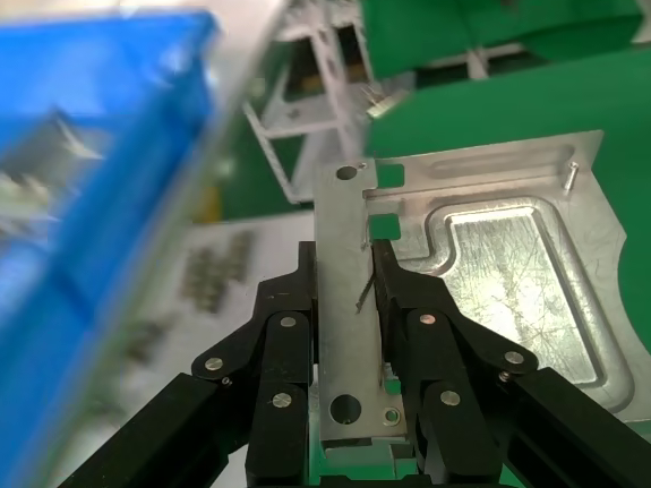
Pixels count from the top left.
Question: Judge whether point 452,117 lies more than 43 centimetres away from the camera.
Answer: Yes.

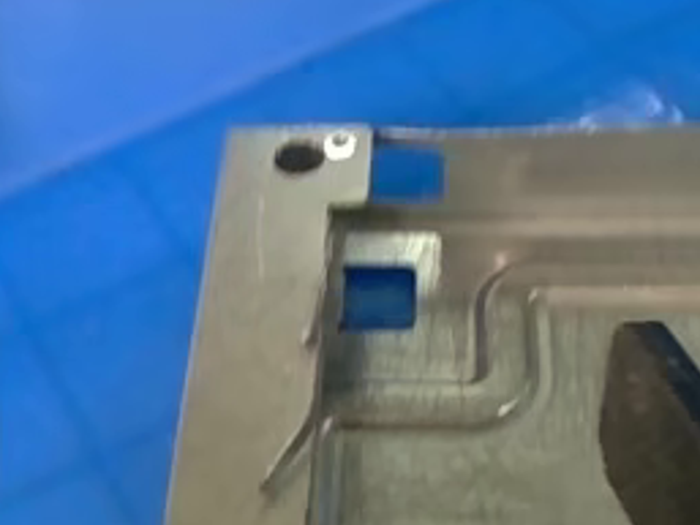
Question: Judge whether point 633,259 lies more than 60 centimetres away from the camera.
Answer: No.

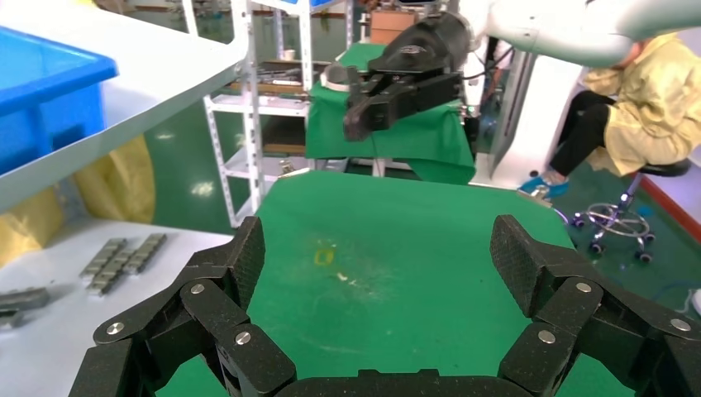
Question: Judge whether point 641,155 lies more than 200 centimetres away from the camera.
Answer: No.

